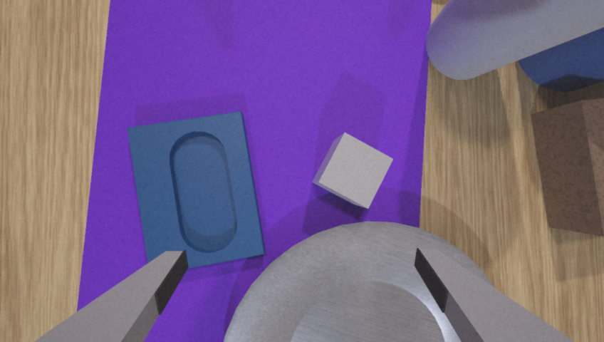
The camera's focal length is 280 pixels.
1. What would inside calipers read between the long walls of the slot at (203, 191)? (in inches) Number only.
1.3
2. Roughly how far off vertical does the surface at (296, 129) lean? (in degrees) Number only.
90
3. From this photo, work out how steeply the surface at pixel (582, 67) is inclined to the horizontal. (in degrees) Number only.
90
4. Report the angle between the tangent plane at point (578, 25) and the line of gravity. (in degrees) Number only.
6
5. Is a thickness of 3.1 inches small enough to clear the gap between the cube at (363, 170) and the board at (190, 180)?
no
